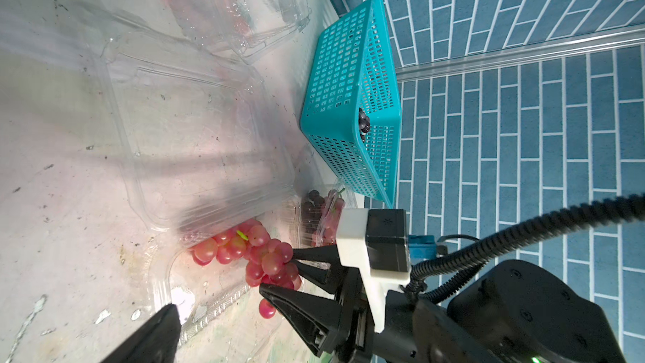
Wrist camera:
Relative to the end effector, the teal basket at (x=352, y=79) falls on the right.
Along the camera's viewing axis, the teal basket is 32 centimeters out.
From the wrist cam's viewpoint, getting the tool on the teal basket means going up.
